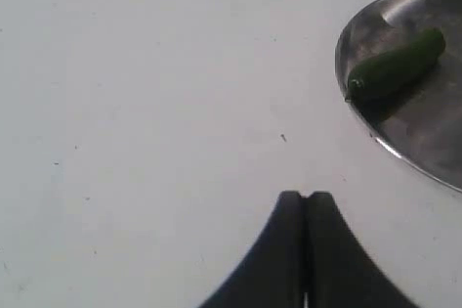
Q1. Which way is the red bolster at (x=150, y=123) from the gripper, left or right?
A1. There isn't a red bolster in this view.

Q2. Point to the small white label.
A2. I can't see the small white label here.

